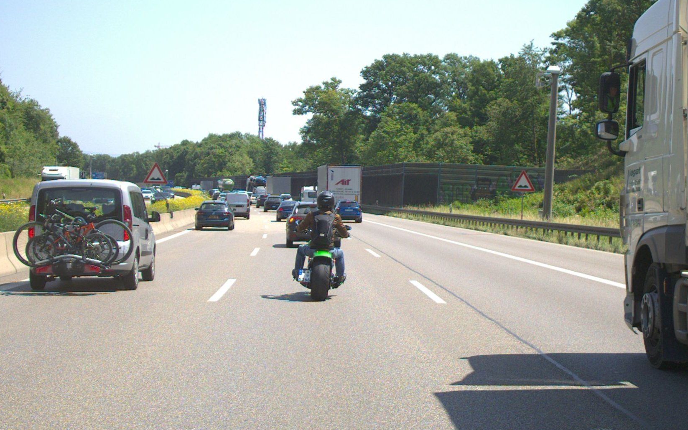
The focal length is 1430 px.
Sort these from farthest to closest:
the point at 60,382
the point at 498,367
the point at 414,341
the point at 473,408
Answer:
the point at 414,341 → the point at 498,367 → the point at 60,382 → the point at 473,408

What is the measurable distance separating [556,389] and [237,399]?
267 centimetres

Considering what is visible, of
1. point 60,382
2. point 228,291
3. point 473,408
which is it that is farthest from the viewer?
point 228,291

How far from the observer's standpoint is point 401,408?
10.5m

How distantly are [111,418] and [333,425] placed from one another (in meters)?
1.57

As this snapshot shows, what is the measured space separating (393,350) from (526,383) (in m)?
2.60

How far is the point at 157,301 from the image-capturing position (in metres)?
21.3

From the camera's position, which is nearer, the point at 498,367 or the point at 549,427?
the point at 549,427

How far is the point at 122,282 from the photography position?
23.1 metres

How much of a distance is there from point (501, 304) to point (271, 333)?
593cm

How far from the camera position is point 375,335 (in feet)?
53.0

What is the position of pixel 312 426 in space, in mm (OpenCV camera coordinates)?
(-209, 1406, 9596)

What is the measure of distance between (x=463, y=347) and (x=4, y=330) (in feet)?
17.5

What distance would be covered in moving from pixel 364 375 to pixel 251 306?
8.04 meters

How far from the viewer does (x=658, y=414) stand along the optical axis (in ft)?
34.1

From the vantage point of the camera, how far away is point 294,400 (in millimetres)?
10800

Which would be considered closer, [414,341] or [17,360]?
[17,360]

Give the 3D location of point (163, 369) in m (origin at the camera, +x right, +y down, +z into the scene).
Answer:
(-1.62, 1.37, 12.82)

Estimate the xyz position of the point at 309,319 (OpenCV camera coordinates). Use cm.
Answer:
(-44, 133, 1834)

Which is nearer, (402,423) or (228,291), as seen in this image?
(402,423)

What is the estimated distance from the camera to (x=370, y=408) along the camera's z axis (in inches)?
417

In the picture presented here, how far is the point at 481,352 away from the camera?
14458 millimetres

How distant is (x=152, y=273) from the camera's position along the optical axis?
84.3 ft
